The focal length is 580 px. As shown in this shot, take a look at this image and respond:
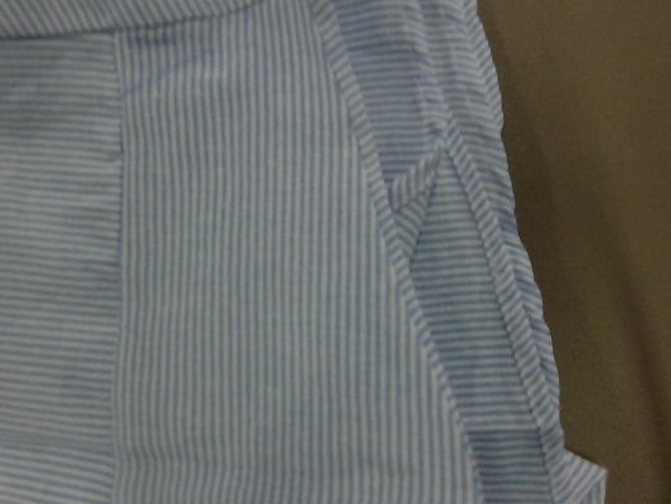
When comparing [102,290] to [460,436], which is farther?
[102,290]

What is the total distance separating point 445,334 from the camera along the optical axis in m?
0.17

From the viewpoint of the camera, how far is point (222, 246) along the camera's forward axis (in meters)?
0.17

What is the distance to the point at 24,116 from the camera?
18.7 cm

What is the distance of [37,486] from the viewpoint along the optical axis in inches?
7.10

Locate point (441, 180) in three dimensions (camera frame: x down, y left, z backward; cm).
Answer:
(-2.1, -3.1, -17.1)

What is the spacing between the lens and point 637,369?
6.97 inches

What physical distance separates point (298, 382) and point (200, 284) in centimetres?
4.1

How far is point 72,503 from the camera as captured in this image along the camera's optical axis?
6.96 inches

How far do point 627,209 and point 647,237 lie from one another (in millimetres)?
10

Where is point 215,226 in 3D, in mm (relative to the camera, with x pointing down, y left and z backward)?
(-8, 35, -171)

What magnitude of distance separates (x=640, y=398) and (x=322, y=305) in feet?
0.33

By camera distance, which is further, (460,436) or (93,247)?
(93,247)

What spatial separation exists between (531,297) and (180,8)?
13.8cm

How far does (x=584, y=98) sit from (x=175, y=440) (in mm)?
161

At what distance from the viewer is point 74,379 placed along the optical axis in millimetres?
183

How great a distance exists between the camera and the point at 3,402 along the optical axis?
0.612 feet

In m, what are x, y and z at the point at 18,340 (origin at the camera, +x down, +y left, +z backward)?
(0.028, 0.102, -0.186)

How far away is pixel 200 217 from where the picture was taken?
17.2 cm

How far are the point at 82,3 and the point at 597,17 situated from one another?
159mm
